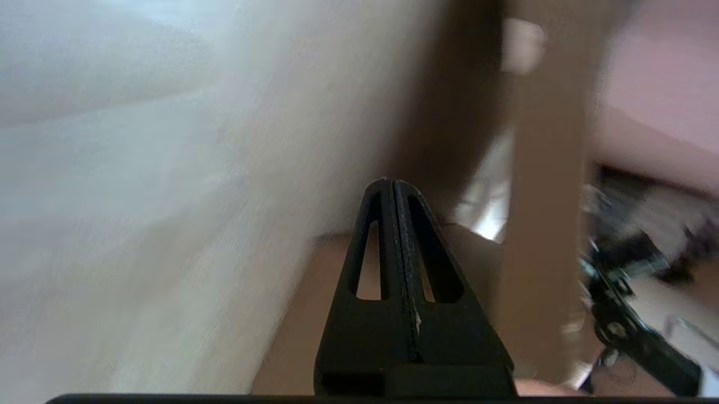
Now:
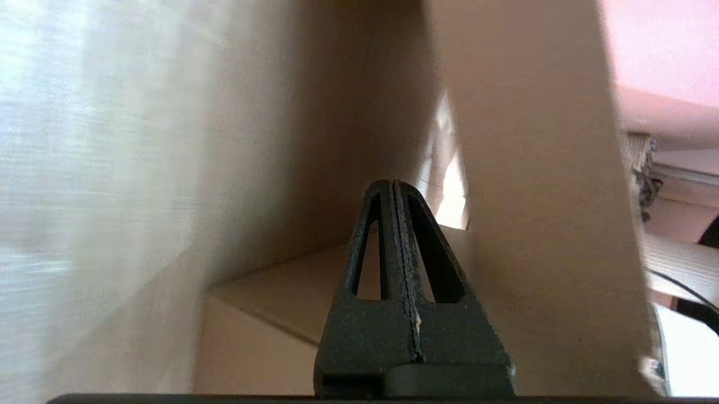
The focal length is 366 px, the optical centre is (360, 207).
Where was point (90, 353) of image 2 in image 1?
[246, 262]
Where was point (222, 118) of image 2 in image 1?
[349, 132]
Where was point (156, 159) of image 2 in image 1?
[309, 153]
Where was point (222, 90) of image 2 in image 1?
[354, 114]
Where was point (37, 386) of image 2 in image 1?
[223, 271]
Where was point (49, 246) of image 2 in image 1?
[251, 195]
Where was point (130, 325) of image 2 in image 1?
[267, 251]
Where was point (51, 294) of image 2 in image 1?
[243, 222]
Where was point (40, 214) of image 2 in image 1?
[254, 177]
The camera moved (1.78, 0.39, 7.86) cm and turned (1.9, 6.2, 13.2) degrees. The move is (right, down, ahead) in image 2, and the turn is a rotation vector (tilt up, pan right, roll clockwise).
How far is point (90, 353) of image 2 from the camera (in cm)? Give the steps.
Same point in image 1: (246, 262)
Lens distortion: small
Without the rotation = (246, 262) rotated by (-1.9, -6.2, -13.2) degrees = (218, 307)
Parallax in x = 218 - 90 = 128 px
Pixels from centre = 218 - 360 = -142 px
Depth = (focal length · move right - pixels from centre · move ahead) / parallax = (366 · 1.78 - (-142) · 7.86) / 128 = (651.48 - (-1116.12)) / 128 = 1767.6 / 128 = 13.8 cm
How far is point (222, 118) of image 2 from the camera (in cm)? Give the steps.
Same point in image 1: (349, 132)
Lens distortion: small
Without the rotation = (349, 132) rotated by (-1.9, -6.2, -13.2) degrees = (294, 153)
Parallax in x = 294 - 222 = 72 px
Pixels from centre = 294 - 360 = -66 px
Depth = (focal length · move right - pixels from centre · move ahead) / parallax = (366 · 1.78 - (-66) · 7.86) / 72 = (651.48 - (-518.76)) / 72 = 1170.24 / 72 = 16.3 cm
